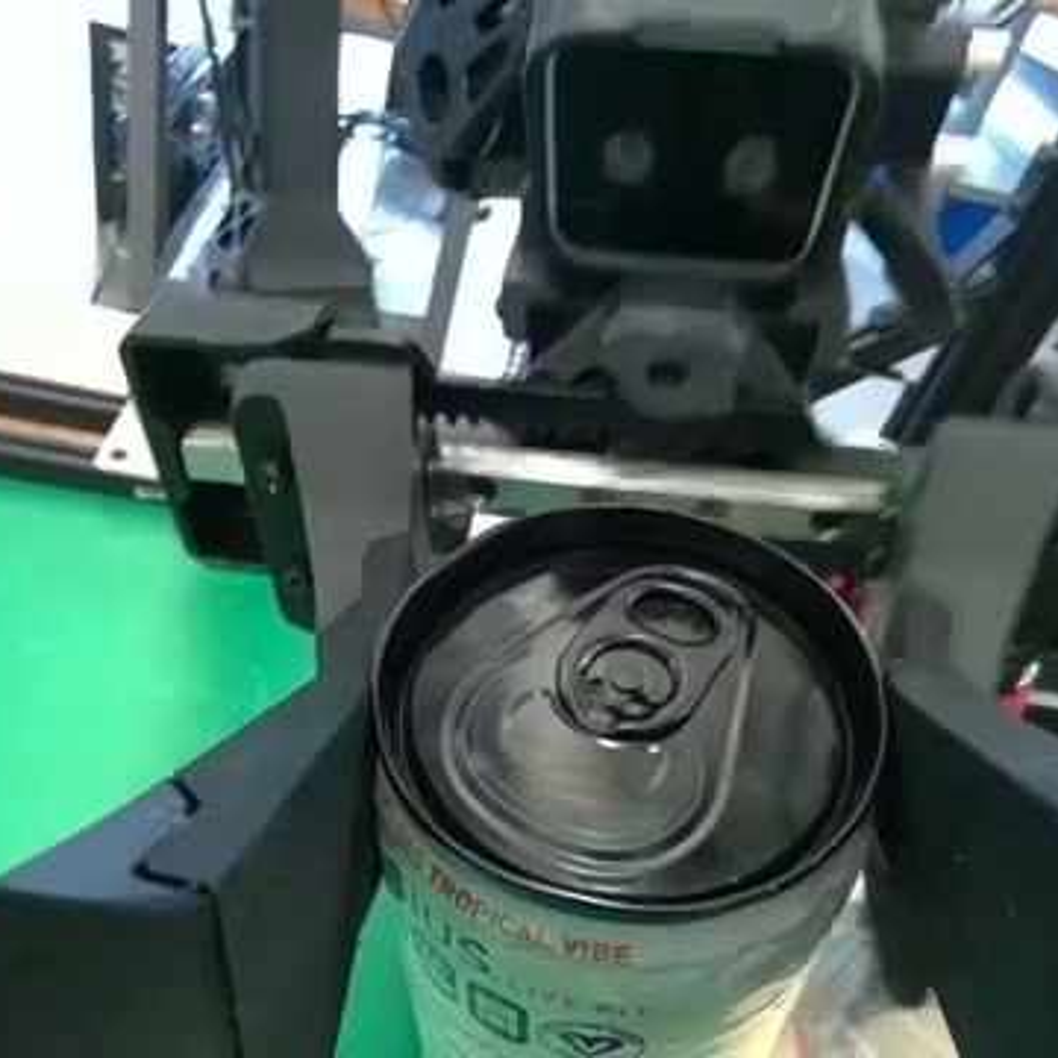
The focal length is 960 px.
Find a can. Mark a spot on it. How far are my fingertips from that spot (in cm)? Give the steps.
Where the fingertips would meet: pixel (622, 708), depth ≈ 11.0 cm
Can: pixel (636, 780), depth ≈ 9.6 cm
Ahead = object depth − fingertip depth = 9.6 − 11.0 = -1.4 cm
Right of the fingertips ≈ 0.0 cm
Down from the fingertips ≈ 0.5 cm
Total distance = √(ahead² + right² + down²) = √((-1.4)² + 0.0² + 0.5²) = 1.5 cm
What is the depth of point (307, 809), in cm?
7.8
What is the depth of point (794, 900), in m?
0.090
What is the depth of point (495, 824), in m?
0.093
